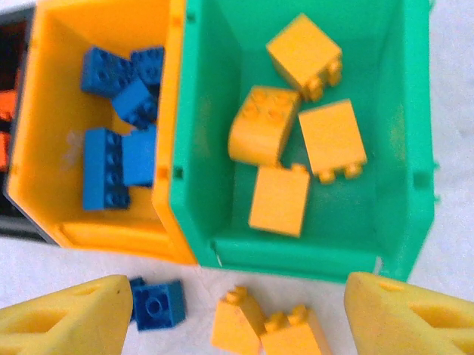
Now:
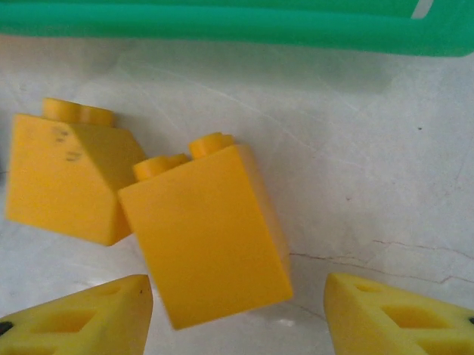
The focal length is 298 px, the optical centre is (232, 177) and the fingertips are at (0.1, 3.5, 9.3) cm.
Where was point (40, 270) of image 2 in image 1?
out of view
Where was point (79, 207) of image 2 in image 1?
[244, 342]
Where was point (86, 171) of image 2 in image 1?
[247, 328]
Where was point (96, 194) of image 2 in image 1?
[251, 337]
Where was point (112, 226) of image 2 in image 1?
[257, 352]
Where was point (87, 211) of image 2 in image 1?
[247, 344]
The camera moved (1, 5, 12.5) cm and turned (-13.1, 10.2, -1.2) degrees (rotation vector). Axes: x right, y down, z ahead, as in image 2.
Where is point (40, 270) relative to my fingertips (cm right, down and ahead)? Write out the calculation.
Match in image 1: out of view, so can't triangulate
Depth: about 11.5 cm
Right of the camera = (x - centre x) * depth / focal length = (40 - 232) * 11.5 / 298 = -7.4 cm
Down from the camera = (y - centre y) * depth / focal length = (270 - 177) * 11.5 / 298 = 3.6 cm
From the fingertips = (right, down, depth) - fingertips = (-7.4, 3.6, 11.5) - (0.1, 3.5, 9.3) = (-7.5, 0.1, 2.2) cm
Between the fingers? no
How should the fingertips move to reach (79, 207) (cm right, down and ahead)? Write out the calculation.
Match in image 1: (244, 342)
Lens distortion: small
Without the rotation = (244, 342) rotated by (13.1, -10.2, 1.2) degrees = (189, 262)
Parallax in x = 189 - 79 = 110 px
Pixels from centre = 189 - 232 = -43 px
Depth = (focal length * move right - pixels from centre * move ahead) / parallax = (298 * 1 - (-43) * 12.5) / 110 = (298 - (-537.5)) / 110 = 835.5 / 110 = 7.6 cm
Right of the camera = (x - centre x) * depth / focal length = (79 - 232) * 7.6 / 298 = -3.9 cm
Down from the camera = (y - centre y) * depth / focal length = (207 - 177) * 7.6 / 298 = 0.8 cm
From the fingertips = (right, down, depth) - fingertips = (-3.9, 0.8, 7.6) - (0.1, 3.5, 9.3) = (-4.0, -2.7, -1.7) cm
Between the fingers? no
